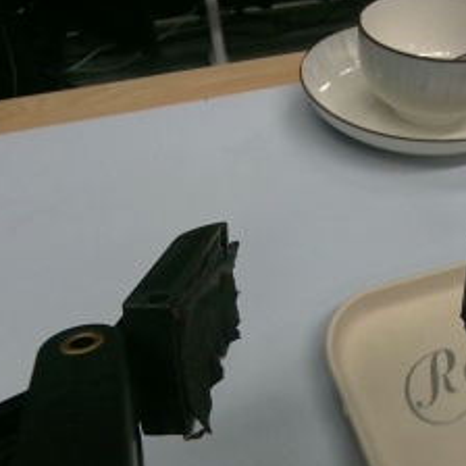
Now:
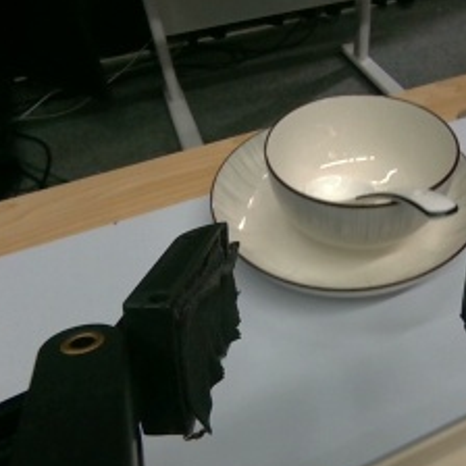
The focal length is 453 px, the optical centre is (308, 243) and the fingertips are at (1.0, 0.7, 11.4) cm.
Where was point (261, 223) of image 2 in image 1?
[340, 103]
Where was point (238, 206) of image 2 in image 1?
[321, 87]
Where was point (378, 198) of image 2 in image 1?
[463, 57]
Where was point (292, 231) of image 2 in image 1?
[373, 107]
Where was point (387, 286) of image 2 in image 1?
[463, 144]
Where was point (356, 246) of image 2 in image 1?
[433, 116]
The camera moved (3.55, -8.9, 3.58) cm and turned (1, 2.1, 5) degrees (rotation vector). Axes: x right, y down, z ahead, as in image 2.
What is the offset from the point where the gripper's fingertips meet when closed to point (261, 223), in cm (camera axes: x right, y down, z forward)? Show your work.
Same point in image 1: (340, 103)
Lens distortion: small
Corrected for the turn = (340, 103) rotated by (-1, -2.1, -5) degrees = (311, 110)
Shift in y = 110 - 223 = -113 px
Pixels from centre = 110 - 243 = -133 px
Depth = (focal length * move down - pixels from centre * move ahead) / shift = (453 * (-8.9) - (-133) * 3.58) / (-113) = (-4031.7 - (-476.14)) / (-113) = -3555.56 / (-113) = 31.5 cm
Right of the camera = (x - centre x) * depth / focal length = (261 - 308) * 31.5 / 453 = -3.3 cm
Down from the camera = (y - centre y) * depth / focal length = (223 - 243) * 31.5 / 453 = -1.4 cm
From the fingertips = (right, down, depth) - fingertips = (-3.3, -1.4, 31.5) - (1.0, 0.7, 11.4) = (-4.3, -2.1, 20.1) cm
Between the fingers? no
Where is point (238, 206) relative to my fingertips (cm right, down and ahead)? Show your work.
Same point in image 1: (321, 87)
Lens distortion: small
Corrected for the turn = (321, 87) rotated by (-1, -2.1, -5) degrees = (291, 96)
Shift in y = 96 - 206 = -110 px
Pixels from centre = 96 - 243 = -147 px
Depth = (focal length * move down - pixels from centre * move ahead) / shift = (453 * (-8.9) - (-147) * 3.58) / (-110) = (-4031.7 - (-526.26)) / (-110) = -3505.44 / (-110) = 31.9 cm
Right of the camera = (x - centre x) * depth / focal length = (238 - 308) * 31.9 / 453 = -4.9 cm
Down from the camera = (y - centre y) * depth / focal length = (206 - 243) * 31.9 / 453 = -2.6 cm
From the fingertips = (right, down, depth) - fingertips = (-4.9, -2.6, 31.9) - (1.0, 0.7, 11.4) = (-5.9, -3.3, 20.5) cm
Between the fingers? no
